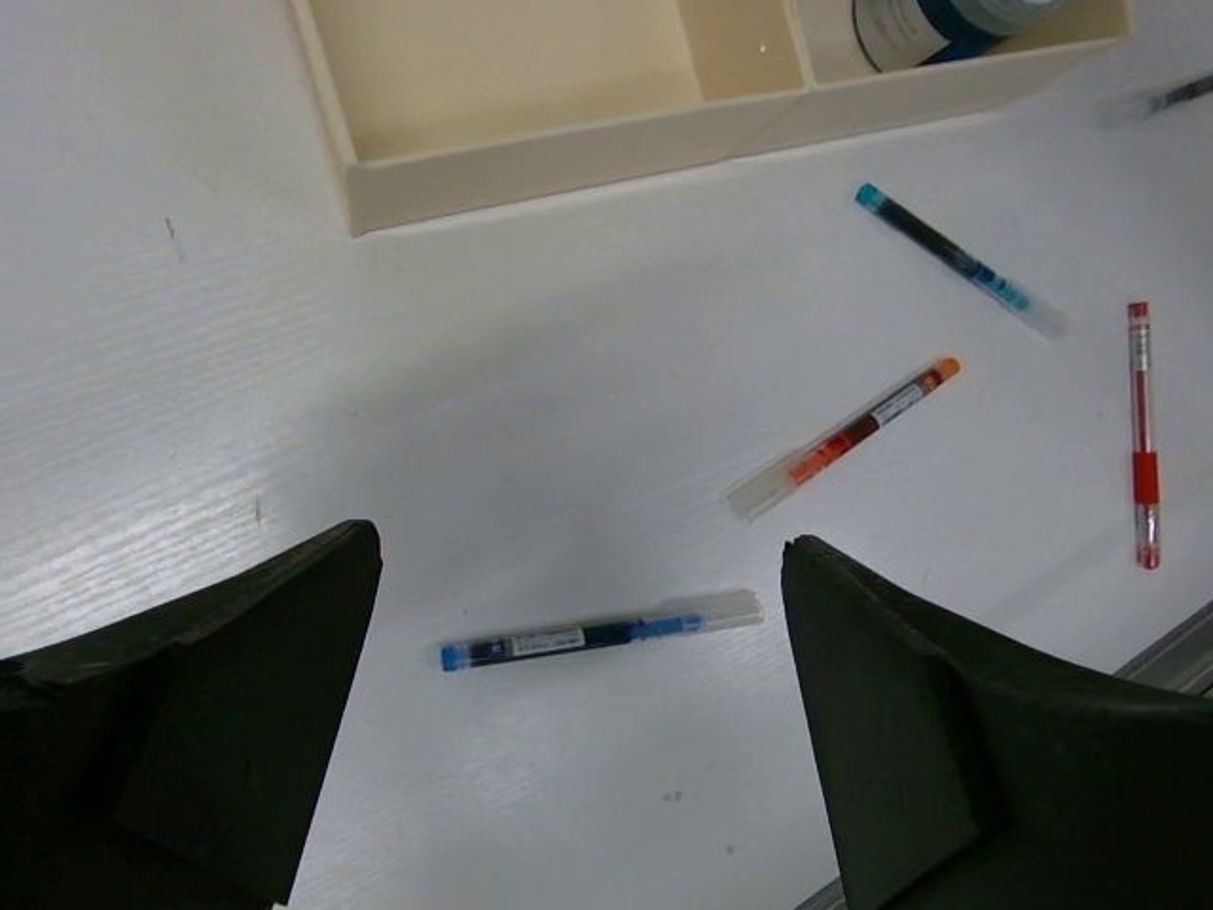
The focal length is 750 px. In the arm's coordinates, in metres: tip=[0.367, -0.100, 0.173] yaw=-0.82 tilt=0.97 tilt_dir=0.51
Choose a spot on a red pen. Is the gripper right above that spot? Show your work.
Red pen: at (1147, 491)
Where the gripper would land: (466, 520)
Offset right in the image ≈ 0.376 m
Offset up in the image ≈ 0.014 m
Image right, in the arm's axes = (cos(yaw), sin(yaw)) = (cos(-0.82), sin(-0.82)) = (0.682, -0.731)
Image up, in the arm's axes = (-sin(yaw), cos(yaw)) = (0.731, 0.682)
Move = offset right × image right + offset up × image up = 0.376 × (0.682, -0.731) + 0.014 × (0.731, 0.682) = (0.267, -0.265) m
New position = tip + move = (0.367, -0.100) + (0.267, -0.265) = (0.634, -0.365) m
Distance to move = √(0.267² + (-0.265)²) = 0.376 m
Lined up (within 0.02 m)? 0.376 ≥ 0.02, so no
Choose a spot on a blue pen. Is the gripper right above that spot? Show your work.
Blue pen: at (1013, 298)
Where the gripper would land: (466, 520)
Offset right in the image ≈ 0.276 m
Offset up in the image ≈ 0.113 m
Image right, in the arm's axes = (cos(yaw), sin(yaw)) = (cos(-0.82), sin(-0.82)) = (0.682, -0.731)
Image up, in the arm's axes = (-sin(yaw), cos(yaw)) = (0.731, 0.682)
Move = offset right × image right + offset up × image up = 0.276 × (0.682, -0.731) + 0.113 × (0.731, 0.682) = (0.271, -0.125) m
New position = tip + move = (0.367, -0.100) + (0.271, -0.125) = (0.638, -0.225) m
Distance to move = √(0.271² + (-0.125)²) = 0.298 m
Lined up (within 0.02 m)? 0.298 ≥ 0.02, so no
